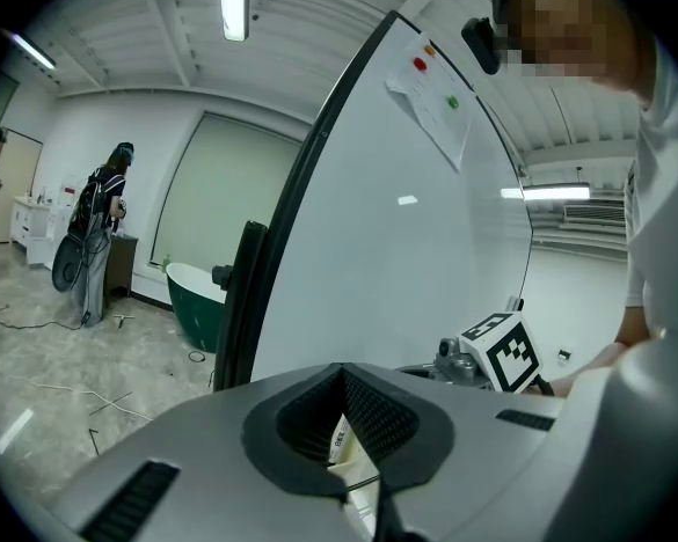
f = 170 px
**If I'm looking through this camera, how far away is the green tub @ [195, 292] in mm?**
About 1118mm

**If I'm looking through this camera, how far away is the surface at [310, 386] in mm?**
About 73mm

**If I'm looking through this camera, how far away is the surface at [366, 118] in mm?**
About 179mm

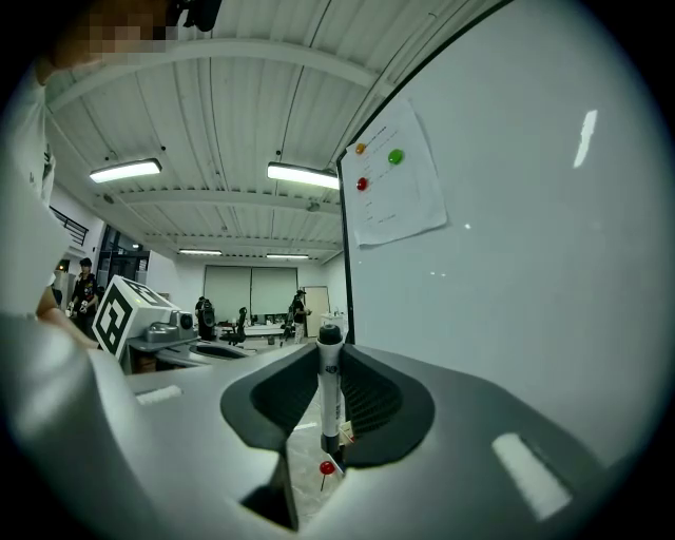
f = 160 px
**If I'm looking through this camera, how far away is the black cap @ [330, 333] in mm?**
About 103mm

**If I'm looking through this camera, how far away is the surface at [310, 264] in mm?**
About 4861mm

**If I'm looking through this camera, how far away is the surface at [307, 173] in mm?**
About 1500mm

